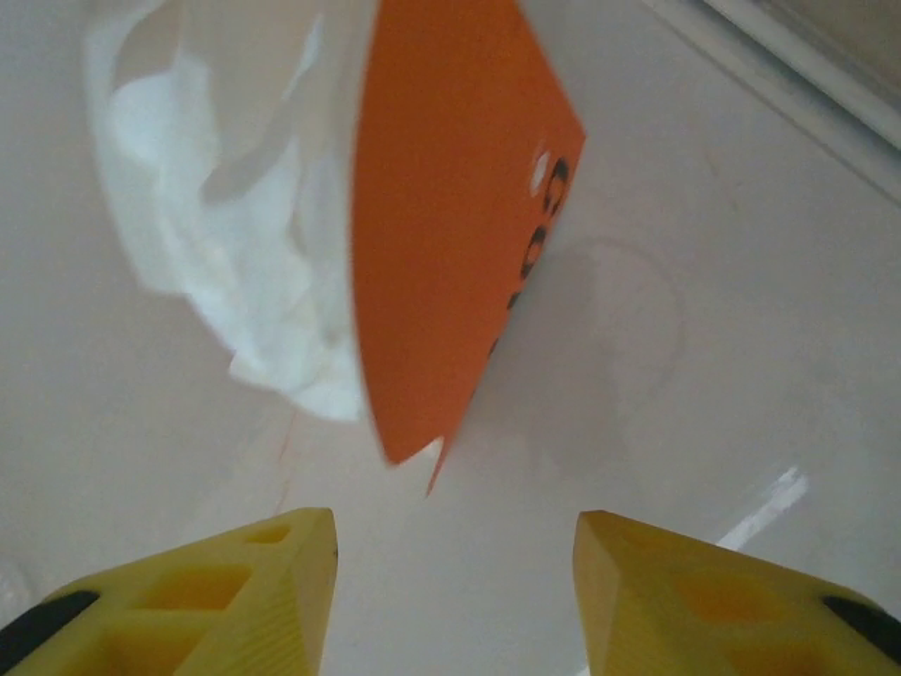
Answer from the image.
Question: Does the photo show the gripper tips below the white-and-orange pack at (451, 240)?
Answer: yes

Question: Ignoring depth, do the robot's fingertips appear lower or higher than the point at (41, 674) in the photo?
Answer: higher

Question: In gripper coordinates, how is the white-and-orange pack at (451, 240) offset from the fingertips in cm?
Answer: 0.1cm to the left; 4.1cm up; 3.7cm forward

